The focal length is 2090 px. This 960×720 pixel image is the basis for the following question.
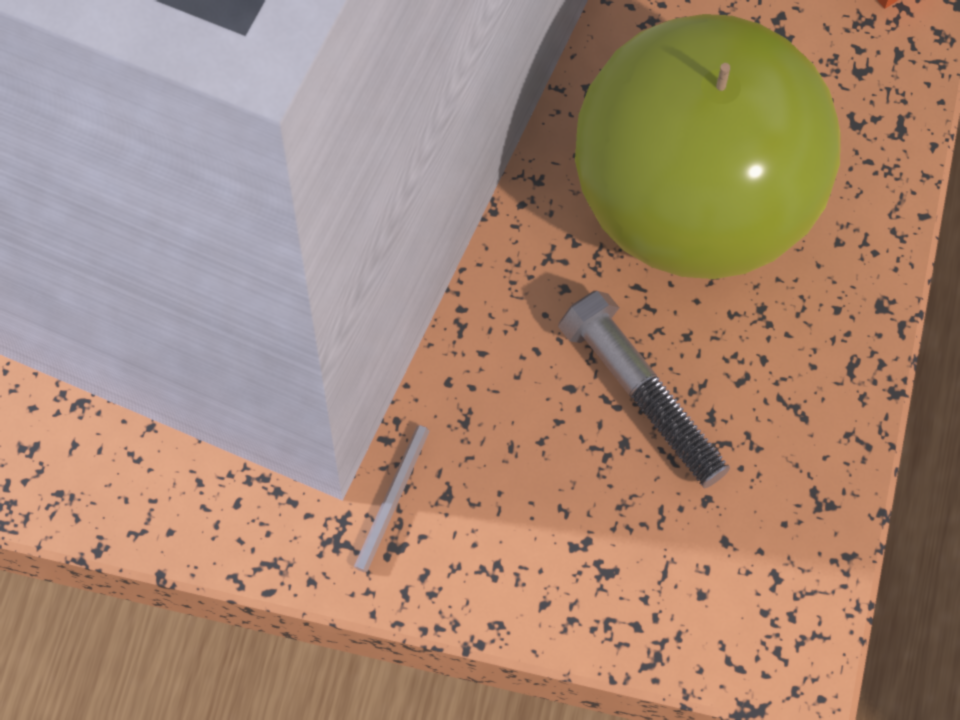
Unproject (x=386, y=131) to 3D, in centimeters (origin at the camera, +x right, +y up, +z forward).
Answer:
(-2.1, 5.1, 46.5)

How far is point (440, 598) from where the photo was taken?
0.58 meters

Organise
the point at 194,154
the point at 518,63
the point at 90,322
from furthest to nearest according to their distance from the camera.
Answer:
the point at 518,63
the point at 90,322
the point at 194,154

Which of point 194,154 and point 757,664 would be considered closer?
point 194,154

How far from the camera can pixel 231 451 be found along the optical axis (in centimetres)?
59.0

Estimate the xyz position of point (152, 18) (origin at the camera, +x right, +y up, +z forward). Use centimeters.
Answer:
(-6.1, 6.4, 39.1)

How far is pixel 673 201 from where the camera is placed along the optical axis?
561mm

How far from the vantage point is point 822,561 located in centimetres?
58.1

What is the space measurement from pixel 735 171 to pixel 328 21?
19.2cm

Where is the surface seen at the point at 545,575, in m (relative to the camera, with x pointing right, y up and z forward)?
(0.018, -0.060, 0.579)

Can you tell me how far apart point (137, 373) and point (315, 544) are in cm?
6.9

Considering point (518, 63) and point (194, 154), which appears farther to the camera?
point (518, 63)

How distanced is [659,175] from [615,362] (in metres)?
0.06

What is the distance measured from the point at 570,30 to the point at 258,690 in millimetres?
659

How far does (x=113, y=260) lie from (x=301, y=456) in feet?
0.32

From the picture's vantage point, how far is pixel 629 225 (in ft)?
1.88

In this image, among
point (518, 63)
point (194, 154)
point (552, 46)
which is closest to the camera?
point (194, 154)

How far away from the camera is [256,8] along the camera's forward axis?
64.3 cm

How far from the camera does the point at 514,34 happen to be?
1.836 feet

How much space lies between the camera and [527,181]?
0.62 metres

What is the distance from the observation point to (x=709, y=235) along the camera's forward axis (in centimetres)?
56.6

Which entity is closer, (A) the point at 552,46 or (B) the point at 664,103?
(B) the point at 664,103

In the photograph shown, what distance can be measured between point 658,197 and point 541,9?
0.214 feet
